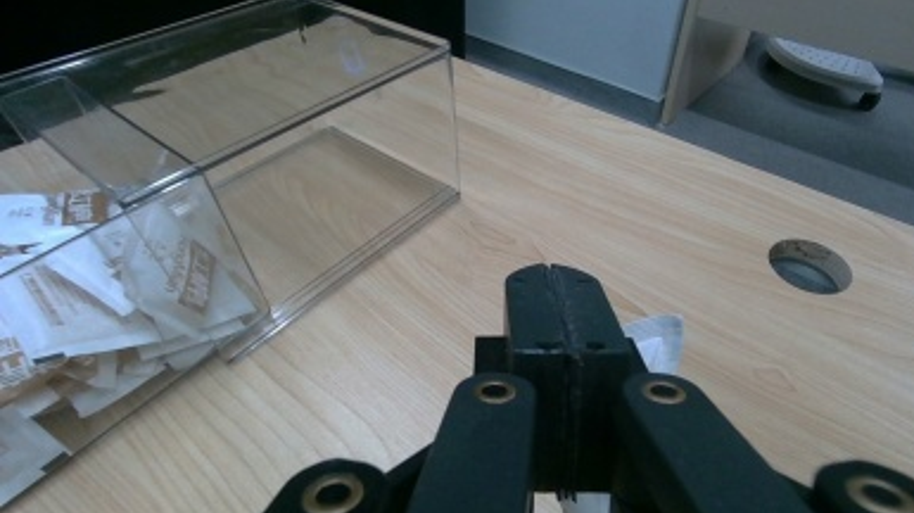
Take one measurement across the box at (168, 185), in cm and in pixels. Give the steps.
Real size ≈ 19.1 cm
Endpoints: (86, 53), (264, 340)
Apparent size = √((264 - 86)² + (340 - 53)²) = 338 px
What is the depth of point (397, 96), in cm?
27.9
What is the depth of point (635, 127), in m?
0.440
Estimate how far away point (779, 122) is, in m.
1.578
